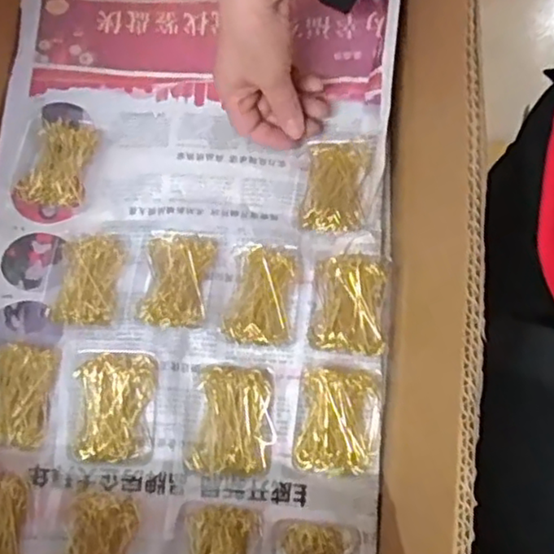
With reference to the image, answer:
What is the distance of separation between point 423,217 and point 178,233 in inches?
7.12

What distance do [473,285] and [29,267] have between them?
35.6 cm

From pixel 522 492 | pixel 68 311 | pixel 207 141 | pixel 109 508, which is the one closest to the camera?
pixel 522 492

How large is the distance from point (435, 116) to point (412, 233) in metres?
0.083

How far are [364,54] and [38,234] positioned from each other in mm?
307

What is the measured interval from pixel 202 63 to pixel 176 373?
269 mm

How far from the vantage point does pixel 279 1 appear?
0.441 metres

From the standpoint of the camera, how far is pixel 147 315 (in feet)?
1.498

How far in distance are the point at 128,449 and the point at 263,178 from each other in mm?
234

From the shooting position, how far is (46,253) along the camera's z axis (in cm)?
50.8

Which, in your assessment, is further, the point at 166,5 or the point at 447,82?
the point at 166,5

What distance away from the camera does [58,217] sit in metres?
0.515

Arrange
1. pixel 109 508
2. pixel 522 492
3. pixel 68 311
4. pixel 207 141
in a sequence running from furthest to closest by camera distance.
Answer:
pixel 207 141
pixel 68 311
pixel 109 508
pixel 522 492

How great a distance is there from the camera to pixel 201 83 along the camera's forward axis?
0.549m

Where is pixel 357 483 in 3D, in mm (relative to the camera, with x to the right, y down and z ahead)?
(56, 144, 446)

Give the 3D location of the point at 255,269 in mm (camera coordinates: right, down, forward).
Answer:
(-16, -5, 470)

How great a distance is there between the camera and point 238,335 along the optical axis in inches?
18.11

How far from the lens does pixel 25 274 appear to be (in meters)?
0.506

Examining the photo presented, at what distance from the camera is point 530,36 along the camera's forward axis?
4.171 feet

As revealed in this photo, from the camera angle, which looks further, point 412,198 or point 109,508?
point 412,198

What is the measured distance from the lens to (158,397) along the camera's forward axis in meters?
0.457

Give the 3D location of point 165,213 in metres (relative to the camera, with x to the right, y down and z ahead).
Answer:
(-0.089, -0.050, 0.513)

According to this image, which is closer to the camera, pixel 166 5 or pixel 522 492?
pixel 522 492
